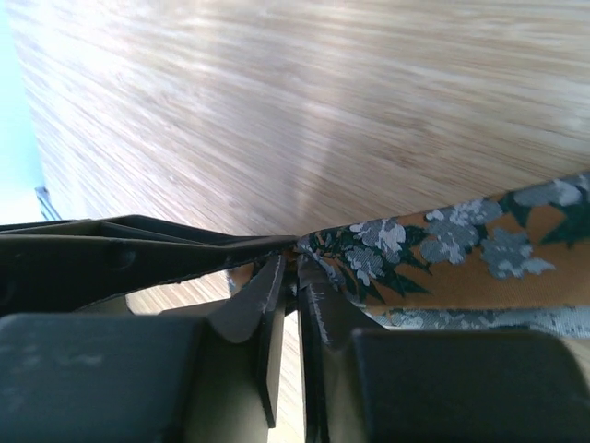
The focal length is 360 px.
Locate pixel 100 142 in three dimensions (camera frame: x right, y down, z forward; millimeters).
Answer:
(-177, -71, 324)

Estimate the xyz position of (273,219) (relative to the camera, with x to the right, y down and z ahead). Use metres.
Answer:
(-0.011, -0.001, 0.175)

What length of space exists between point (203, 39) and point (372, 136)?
0.351 ft

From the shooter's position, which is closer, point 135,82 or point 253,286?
point 253,286

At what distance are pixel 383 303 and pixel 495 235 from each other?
0.044m

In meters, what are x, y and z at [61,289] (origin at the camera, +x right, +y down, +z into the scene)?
(-0.058, 0.017, 0.089)

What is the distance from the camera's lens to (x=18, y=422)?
0.096ft

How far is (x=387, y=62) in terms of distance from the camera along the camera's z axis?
112mm

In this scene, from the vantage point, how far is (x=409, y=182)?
118 mm

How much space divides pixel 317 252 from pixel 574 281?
0.083 metres

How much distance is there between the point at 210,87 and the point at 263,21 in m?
0.050

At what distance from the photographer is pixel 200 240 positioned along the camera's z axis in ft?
0.514

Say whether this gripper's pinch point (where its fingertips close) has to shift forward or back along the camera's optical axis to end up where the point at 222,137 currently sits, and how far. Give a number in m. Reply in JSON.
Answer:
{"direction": "forward", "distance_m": 0.038}

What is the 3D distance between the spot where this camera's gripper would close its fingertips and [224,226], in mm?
73

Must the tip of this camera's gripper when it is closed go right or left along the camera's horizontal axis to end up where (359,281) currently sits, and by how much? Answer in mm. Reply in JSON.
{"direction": "right", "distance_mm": 26}

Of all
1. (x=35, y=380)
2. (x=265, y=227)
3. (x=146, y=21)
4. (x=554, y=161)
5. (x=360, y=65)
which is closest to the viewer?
(x=35, y=380)

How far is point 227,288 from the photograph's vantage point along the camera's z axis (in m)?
0.227

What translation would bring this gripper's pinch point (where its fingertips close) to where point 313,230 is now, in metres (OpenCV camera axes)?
(0.010, -0.014, 0.007)

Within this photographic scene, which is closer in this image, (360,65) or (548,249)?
(548,249)

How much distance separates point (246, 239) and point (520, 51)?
0.115 metres

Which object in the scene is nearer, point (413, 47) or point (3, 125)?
point (413, 47)

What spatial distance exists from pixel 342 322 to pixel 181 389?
0.170ft

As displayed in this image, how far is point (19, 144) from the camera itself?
55.8 centimetres

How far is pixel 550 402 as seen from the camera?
0.030m

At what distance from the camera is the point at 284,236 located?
0.519 ft

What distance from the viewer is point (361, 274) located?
0.130 m

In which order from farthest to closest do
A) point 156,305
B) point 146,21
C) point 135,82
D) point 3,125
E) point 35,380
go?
point 3,125, point 156,305, point 135,82, point 146,21, point 35,380
